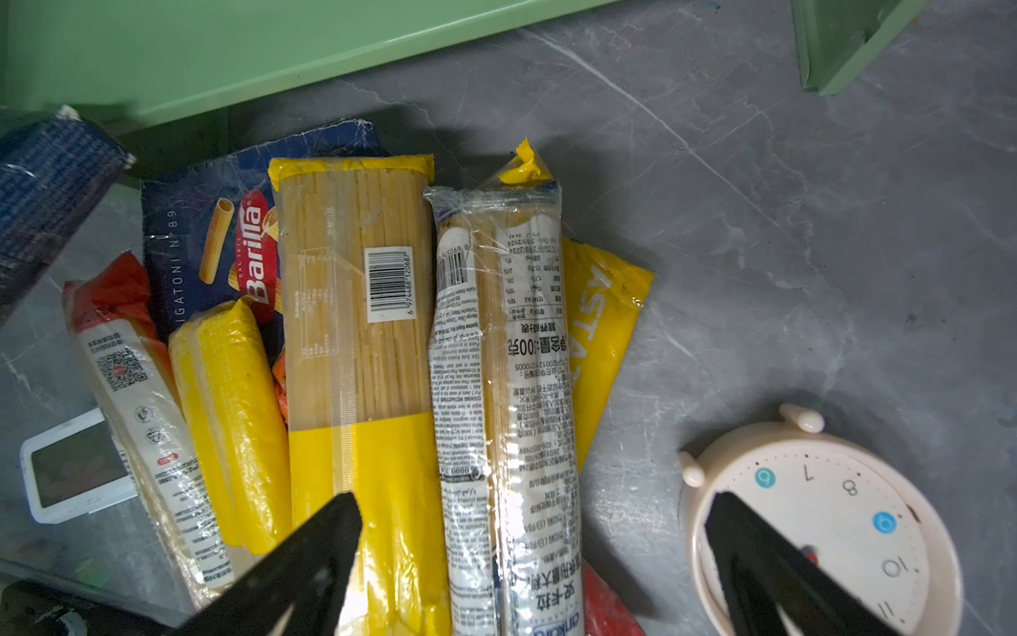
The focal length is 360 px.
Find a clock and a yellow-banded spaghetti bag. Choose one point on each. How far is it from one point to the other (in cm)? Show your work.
Clock: at (824, 491), depth: about 19.3 cm
Yellow-banded spaghetti bag: at (355, 215), depth: about 19.5 cm
Offset in the image plane: about 29.1 cm
Depth offset = 19.5 - 19.3 = 0.2 cm
Total distance = sqrt(offset in the image plane^2 + depth offset^2) = sqrt(29.1^2 + 0.2^2) = 29.1 cm
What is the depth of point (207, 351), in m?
0.219
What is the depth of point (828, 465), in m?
0.193
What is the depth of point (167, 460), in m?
0.247
